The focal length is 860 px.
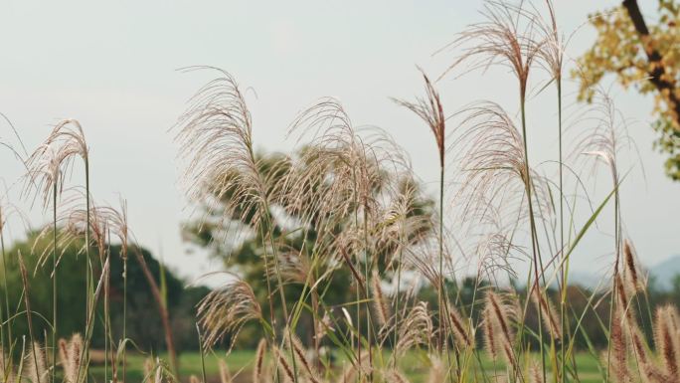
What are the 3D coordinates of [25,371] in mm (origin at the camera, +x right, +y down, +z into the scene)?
(-1498, 857, 4098)

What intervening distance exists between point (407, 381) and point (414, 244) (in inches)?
58.2

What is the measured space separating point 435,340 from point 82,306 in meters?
31.4

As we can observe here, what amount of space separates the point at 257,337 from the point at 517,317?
35.6 m

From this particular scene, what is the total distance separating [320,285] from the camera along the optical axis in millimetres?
4320

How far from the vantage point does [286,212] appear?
3486 mm

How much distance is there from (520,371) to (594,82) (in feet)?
3.92

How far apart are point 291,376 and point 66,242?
50.8 inches

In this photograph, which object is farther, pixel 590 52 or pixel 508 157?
pixel 590 52

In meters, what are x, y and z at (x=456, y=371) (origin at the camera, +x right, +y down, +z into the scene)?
(0.45, 0.70, 3.33)

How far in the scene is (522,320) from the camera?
305 cm

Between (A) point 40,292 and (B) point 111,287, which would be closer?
(A) point 40,292

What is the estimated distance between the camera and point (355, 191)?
308 centimetres

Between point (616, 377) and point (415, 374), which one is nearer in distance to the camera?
point (616, 377)

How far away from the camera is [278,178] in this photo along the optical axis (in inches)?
148

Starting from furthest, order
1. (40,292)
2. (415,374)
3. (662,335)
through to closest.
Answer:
(40,292), (415,374), (662,335)

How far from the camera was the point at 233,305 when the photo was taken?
3.35 m

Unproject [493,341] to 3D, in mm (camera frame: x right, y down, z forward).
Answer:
(619, 605, 3471)

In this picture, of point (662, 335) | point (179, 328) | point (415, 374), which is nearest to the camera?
point (662, 335)

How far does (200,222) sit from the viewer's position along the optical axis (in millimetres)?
3207

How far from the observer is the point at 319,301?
3.35m

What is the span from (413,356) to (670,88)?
11324 mm

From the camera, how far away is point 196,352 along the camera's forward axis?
217 ft
